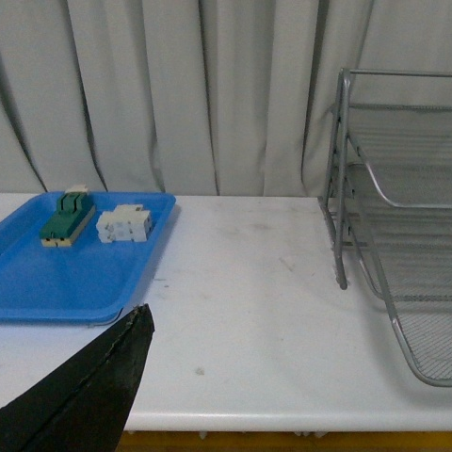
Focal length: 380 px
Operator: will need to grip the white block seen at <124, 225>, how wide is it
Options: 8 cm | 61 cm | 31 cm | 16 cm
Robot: 8 cm
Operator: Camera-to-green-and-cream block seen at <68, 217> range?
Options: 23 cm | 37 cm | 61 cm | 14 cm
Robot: 61 cm
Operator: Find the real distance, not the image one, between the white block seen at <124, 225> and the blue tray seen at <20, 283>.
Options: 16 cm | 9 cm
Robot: 16 cm
